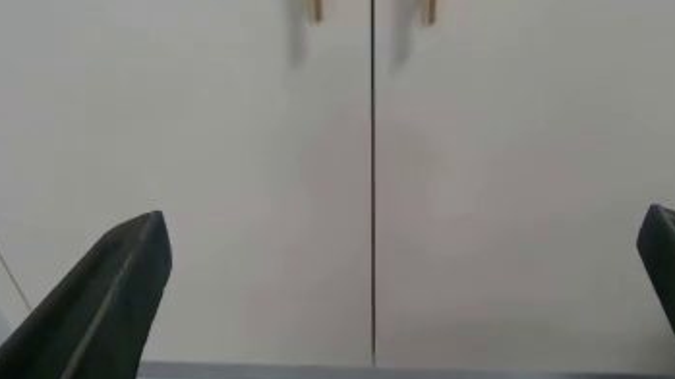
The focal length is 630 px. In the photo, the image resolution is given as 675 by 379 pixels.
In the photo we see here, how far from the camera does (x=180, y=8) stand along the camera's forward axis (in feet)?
1.538

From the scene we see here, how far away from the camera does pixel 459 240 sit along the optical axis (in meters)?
0.594

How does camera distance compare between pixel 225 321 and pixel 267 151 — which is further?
pixel 225 321

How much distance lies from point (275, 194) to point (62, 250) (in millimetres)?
229

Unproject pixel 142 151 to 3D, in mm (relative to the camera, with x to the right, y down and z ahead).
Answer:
(-165, -31, 552)

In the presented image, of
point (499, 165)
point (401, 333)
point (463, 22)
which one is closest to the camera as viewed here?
point (463, 22)

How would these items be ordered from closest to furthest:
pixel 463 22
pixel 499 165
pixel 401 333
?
pixel 463 22
pixel 499 165
pixel 401 333

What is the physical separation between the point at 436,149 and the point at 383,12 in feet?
0.409

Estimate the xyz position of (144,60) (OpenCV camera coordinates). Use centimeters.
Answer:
(-14.4, -9.5, 49.7)

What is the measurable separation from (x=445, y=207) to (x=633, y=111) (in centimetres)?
17.0

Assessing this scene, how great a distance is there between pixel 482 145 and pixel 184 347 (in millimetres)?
416

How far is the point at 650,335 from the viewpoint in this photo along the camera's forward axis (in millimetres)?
661

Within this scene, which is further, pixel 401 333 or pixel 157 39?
pixel 401 333

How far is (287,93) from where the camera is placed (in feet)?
1.662

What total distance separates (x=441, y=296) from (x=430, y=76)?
254mm

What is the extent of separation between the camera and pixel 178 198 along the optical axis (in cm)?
58.2

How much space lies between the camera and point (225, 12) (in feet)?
1.537

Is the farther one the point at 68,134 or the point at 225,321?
the point at 225,321

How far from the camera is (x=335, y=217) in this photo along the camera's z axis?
1.925 feet

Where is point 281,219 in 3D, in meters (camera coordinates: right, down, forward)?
(-0.052, 0.028, 0.592)

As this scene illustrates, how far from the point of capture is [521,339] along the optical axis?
68.4 cm

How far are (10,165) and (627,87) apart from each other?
0.512 meters

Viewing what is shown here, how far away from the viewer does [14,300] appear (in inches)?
27.13
